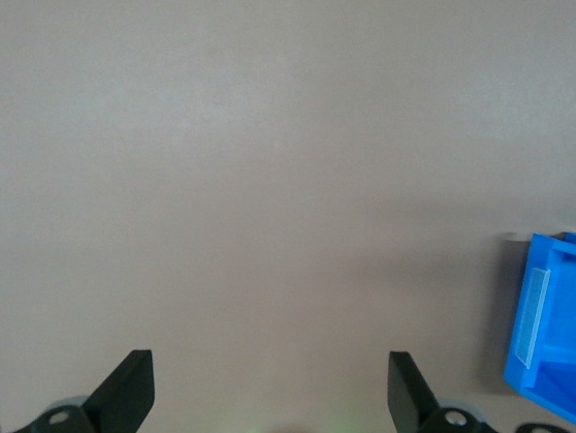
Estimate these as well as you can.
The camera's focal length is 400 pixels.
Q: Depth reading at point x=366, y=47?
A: around 0.594 m
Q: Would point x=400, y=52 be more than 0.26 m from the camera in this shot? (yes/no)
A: yes
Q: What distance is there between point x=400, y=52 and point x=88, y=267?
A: around 0.614 m
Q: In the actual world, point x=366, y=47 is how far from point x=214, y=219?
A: around 0.354 m
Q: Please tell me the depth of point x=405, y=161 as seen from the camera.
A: around 0.614 m
